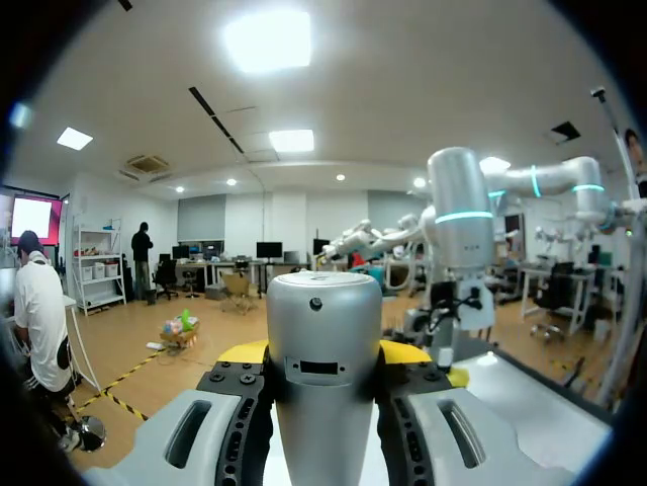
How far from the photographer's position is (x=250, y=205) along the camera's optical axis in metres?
4.714

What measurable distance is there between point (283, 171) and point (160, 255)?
12.193 ft

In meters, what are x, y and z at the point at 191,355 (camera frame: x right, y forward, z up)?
(-1.377, 1.640, -1.054)

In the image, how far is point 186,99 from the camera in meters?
1.445

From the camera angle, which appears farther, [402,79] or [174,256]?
[174,256]

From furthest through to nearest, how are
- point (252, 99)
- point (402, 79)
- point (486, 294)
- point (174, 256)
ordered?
point (174, 256) → point (252, 99) → point (402, 79) → point (486, 294)

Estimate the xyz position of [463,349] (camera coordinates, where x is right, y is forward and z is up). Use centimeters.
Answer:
(39.2, 48.6, -28.8)

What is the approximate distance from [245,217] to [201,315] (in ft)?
8.409

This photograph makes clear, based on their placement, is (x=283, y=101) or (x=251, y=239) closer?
(x=283, y=101)

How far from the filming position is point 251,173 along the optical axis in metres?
3.790

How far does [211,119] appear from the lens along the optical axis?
1.963 metres

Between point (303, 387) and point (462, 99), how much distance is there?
2656 mm

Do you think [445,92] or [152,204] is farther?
[152,204]

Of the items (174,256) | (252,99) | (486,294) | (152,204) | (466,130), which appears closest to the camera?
(486,294)

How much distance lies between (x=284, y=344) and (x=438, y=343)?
0.988 ft

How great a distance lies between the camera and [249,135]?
100.22 inches

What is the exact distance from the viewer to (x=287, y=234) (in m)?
4.703

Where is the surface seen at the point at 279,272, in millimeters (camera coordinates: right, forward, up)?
(-1086, 4639, -486)

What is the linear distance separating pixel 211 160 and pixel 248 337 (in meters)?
2.960

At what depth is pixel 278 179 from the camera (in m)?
4.275

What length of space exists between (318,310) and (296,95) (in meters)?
2.405

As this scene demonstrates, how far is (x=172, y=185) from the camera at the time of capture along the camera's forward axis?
144.76 inches

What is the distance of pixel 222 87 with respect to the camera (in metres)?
1.448
